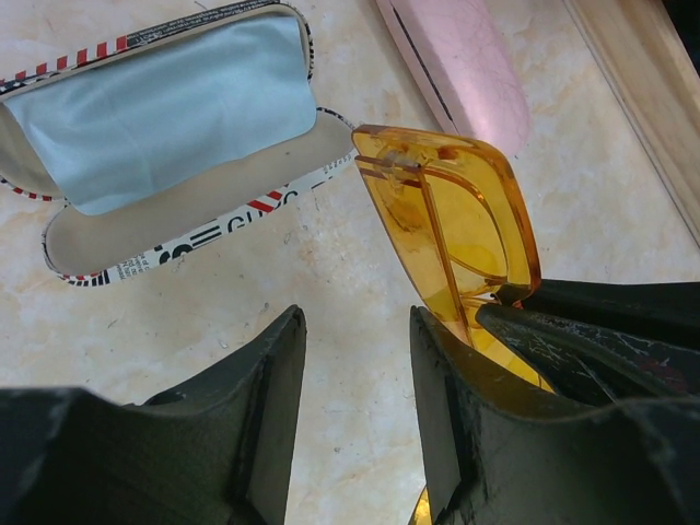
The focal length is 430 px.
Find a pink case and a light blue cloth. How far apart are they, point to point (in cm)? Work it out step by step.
Pink case: at (448, 41), depth ≈ 25.3 cm
Light blue cloth: at (125, 130), depth ≈ 19.3 cm
Offset in the image plane ≈ 17.6 cm
Depth offset = 25.3 − 19.3 = 6.0 cm
Straight-line distance = √(offset in the image plane² + depth offset²) = √(17.6² + 6.0²) = 18.6 cm
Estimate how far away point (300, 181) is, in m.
0.208
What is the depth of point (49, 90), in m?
0.173
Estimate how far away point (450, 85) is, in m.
0.260
